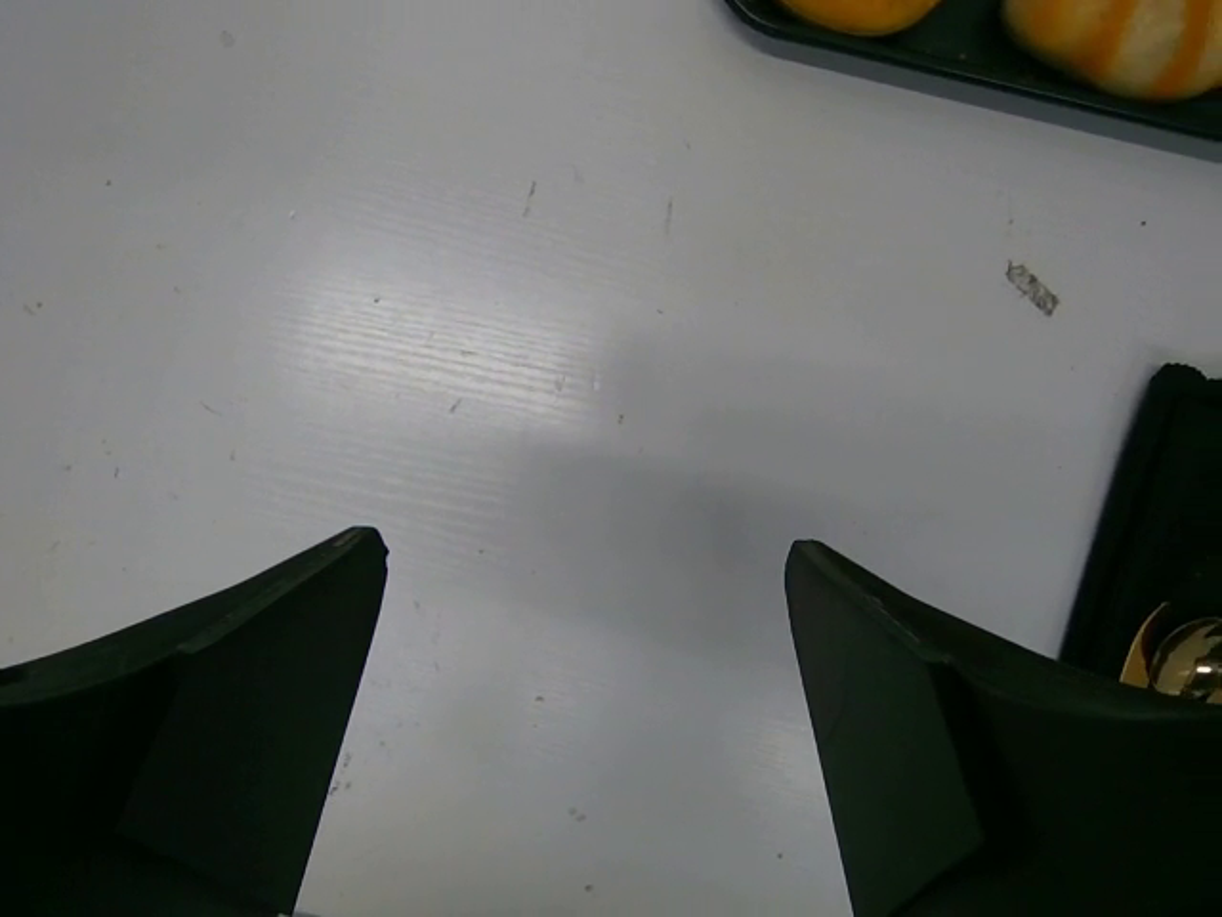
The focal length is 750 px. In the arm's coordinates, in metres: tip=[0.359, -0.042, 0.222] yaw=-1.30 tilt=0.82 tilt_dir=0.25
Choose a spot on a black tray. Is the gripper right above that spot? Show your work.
Black tray: at (961, 42)
Spot straight below the gripper: (587, 474)
Gap right in the image ≈ 0.165 m
Gap up in the image ≈ 0.196 m
Image right, in the arm's axes = (cos(yaw), sin(yaw)) = (cos(-1.30), sin(-1.30)) = (0.267, -0.964)
Image up, in the arm's axes = (-sin(yaw), cos(yaw)) = (0.964, 0.267)
Move = gap right × image right + gap up × image up = 0.165 × (0.267, -0.964) + 0.196 × (0.964, 0.267) = (0.233, -0.107) m
Goal = tip + move = (0.359, -0.042) + (0.233, -0.107) = (0.592, -0.149) m
Distance to move = √(0.233² + (-0.107)²) = 0.256 m
Lined up (within 0.02 m)? 0.256 ≥ 0.02, so no
